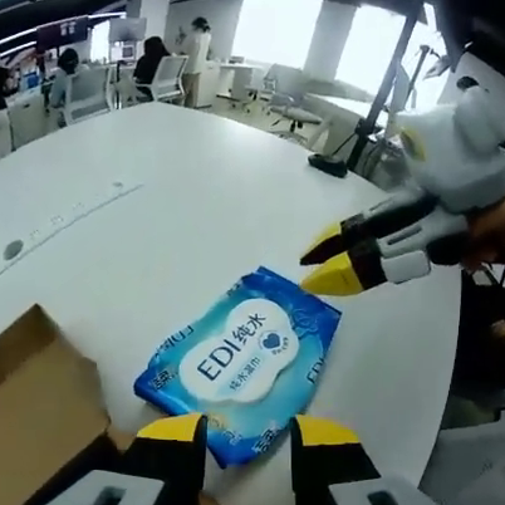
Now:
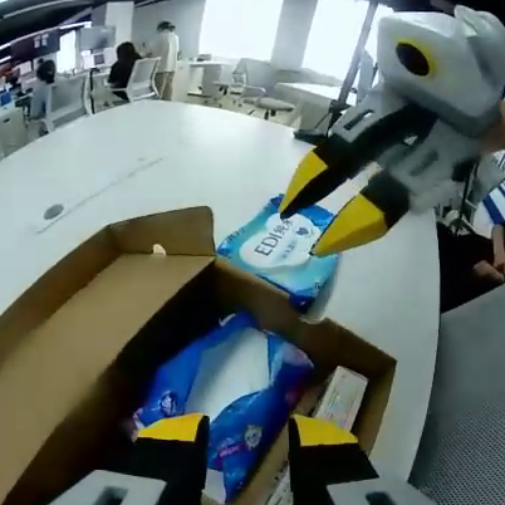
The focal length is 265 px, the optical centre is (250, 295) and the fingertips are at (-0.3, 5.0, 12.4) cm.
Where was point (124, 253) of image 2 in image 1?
[58, 337]
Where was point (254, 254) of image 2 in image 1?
[196, 374]
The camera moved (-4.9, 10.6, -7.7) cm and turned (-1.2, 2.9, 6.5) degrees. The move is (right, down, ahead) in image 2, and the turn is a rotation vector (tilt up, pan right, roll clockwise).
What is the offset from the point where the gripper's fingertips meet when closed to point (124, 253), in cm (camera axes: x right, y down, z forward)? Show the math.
Match in image 1: (58, 337)
Lens distortion: too large to triangulate
Estimated depth ~ 27.1 cm
Right of the camera ~ -14.0 cm
Down from the camera ~ -4.7 cm
Offset = (right, down, depth) - fingertips = (-14.0, -4.7, 27.1) - (-0.3, 5.0, 12.4) = (-13.7, -9.7, 14.7) cm
Would closing now pinch that exact spot? no
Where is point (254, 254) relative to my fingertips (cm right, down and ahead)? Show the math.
Match in image 1: (196, 374)
Lens distortion: small
With the camera's turn undone = (196, 374) rotated by (1.2, -2.9, -6.5) degrees = (191, 375)
Shift in y = 375 - 254 = 121 px
Pixels from centre = 375 - 295 = 80 px
Depth = (focal length * move down - pixels from centre * move ahead) / shift = (265 * 10.6 - 80 * (-7.7)) / 121 = (2809 - (-616)) / 121 = 3425 / 121 = 28.3 cm
Right of the camera = (x - centre x) * depth / focal length = (254 - 250) * 28.3 / 265 = 0.4 cm
Down from the camera = (y - centre y) * depth / focal length = (254 - 295) * 28.3 / 265 = -4.4 cm
Offset = (right, down, depth) - fingertips = (0.4, -4.4, 28.3) - (-0.3, 5.0, 12.4) = (0.7, -9.4, 15.9) cm
Would closing now pinch that exact spot? no
